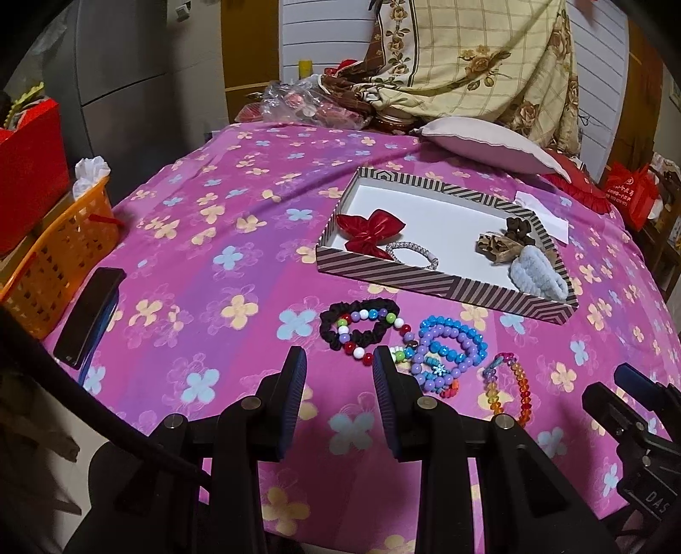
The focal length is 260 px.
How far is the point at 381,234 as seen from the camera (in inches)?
12.40

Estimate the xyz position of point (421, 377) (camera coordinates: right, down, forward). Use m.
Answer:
(0.065, 0.074, 0.197)

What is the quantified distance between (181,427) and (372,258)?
226 millimetres

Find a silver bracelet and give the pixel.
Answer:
[413, 254]

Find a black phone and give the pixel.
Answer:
(89, 315)

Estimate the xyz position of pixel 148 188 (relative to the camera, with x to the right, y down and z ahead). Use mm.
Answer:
(-465, -237, 475)

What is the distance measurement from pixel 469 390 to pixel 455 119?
62.1 centimetres

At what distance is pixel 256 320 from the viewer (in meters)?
0.251

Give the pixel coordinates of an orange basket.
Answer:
[55,272]

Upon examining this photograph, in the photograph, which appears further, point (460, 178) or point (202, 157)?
point (202, 157)

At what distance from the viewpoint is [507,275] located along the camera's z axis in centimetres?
30.3

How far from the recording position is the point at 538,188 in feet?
1.704

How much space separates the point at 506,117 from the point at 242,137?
38.69 inches

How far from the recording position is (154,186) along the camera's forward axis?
47.8 centimetres

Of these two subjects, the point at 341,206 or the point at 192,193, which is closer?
the point at 341,206

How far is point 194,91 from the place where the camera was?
1.063 metres

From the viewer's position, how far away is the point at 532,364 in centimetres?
21.7

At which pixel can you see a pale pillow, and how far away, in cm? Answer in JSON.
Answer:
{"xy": [489, 144], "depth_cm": 46.6}

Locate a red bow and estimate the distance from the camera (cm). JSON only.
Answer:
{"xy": [370, 232], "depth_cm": 31.5}

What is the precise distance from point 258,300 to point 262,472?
171mm

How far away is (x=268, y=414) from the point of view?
7.3cm

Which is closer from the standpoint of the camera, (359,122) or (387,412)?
(387,412)

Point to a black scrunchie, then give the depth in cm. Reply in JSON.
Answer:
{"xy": [360, 326], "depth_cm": 25.1}
